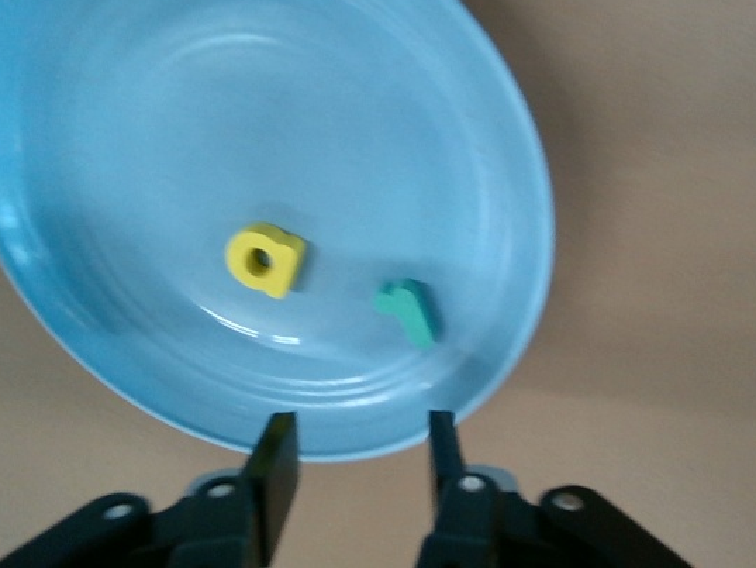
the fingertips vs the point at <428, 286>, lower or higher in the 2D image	lower
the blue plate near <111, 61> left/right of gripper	left
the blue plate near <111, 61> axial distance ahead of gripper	22 millimetres
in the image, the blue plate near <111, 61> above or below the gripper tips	above
